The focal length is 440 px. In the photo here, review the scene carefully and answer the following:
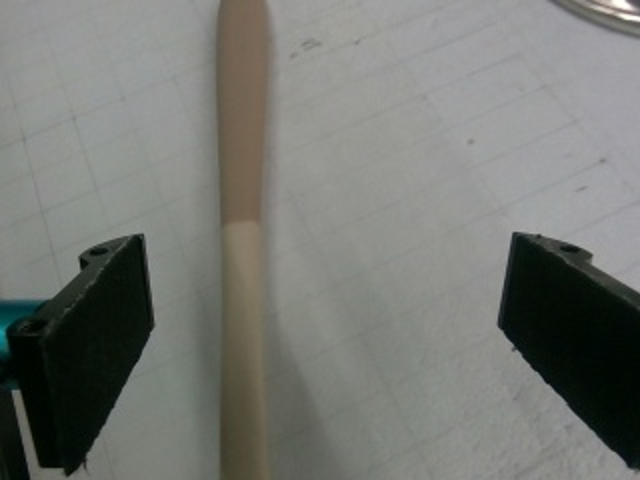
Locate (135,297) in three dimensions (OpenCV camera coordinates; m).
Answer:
(-0.039, 0.012, 0.089)

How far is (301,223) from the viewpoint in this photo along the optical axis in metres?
0.165

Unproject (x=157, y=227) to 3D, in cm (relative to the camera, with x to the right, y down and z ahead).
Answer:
(-6.3, -0.5, 16.4)

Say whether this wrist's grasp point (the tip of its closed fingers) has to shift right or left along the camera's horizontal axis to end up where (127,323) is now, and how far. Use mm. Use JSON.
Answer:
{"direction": "left", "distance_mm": 37}

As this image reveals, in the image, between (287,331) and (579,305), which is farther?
(287,331)

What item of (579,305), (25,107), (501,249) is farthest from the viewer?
(25,107)

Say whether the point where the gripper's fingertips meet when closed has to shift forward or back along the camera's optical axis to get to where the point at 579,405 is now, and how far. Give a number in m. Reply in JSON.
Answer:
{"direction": "back", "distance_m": 0.033}

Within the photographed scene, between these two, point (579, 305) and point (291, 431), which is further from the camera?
point (291, 431)

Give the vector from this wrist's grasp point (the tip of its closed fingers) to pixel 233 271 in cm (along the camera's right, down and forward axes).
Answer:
(-2.9, 0.5, 4.0)

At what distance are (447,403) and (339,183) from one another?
8.7cm

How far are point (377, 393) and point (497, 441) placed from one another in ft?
0.127

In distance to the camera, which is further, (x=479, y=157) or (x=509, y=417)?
(x=479, y=157)

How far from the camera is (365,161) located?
0.176 metres

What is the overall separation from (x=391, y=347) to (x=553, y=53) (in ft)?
0.483

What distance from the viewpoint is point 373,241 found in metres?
0.163

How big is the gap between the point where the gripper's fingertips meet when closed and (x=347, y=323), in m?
0.046

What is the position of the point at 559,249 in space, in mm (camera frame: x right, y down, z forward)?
(45, 2, 87)

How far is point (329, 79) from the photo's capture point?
18.9 cm

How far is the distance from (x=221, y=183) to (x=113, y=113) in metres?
0.064

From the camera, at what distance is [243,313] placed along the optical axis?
0.484ft

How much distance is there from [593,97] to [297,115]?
0.122 meters

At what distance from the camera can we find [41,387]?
6.0cm

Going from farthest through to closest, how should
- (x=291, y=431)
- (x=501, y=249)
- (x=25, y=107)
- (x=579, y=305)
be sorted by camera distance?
(x=25, y=107)
(x=501, y=249)
(x=291, y=431)
(x=579, y=305)

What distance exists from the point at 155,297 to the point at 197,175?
5.1 centimetres

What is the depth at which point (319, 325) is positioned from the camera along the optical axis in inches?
5.97

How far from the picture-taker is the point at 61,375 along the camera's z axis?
0.062 metres

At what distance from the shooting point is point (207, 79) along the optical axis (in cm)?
18.9
